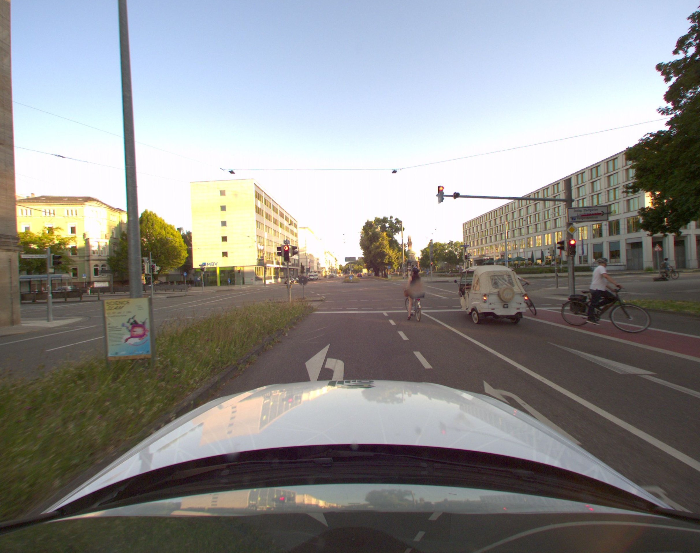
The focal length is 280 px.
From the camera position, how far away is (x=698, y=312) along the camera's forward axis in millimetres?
9194

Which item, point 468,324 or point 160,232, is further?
point 160,232

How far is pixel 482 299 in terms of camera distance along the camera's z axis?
26.4ft

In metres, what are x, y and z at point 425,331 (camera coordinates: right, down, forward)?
(1.98, 1.42, 7.40)

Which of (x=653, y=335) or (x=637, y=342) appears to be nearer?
(x=637, y=342)

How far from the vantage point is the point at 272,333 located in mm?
6811

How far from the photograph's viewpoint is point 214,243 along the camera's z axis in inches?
2372

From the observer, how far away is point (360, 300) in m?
16.9

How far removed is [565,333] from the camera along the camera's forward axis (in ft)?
22.5

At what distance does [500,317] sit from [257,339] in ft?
22.0

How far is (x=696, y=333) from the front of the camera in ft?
22.0

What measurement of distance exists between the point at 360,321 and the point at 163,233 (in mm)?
58975

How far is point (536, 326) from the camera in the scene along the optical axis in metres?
7.86

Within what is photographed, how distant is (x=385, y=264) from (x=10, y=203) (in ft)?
194

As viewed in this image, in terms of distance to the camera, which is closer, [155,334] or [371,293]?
[155,334]

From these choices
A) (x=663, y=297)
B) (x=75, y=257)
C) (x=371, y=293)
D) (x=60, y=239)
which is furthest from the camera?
(x=75, y=257)

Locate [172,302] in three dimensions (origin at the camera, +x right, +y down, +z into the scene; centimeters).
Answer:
(-1422, 204, 2223)

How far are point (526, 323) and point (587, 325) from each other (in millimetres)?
1488

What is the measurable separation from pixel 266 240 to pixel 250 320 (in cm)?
6516

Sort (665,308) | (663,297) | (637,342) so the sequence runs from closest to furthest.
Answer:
(637,342), (665,308), (663,297)

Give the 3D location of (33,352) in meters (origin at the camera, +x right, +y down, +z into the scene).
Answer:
(-8.06, 1.91, 7.06)

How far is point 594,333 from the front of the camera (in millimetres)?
6831

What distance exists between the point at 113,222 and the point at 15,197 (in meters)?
55.4
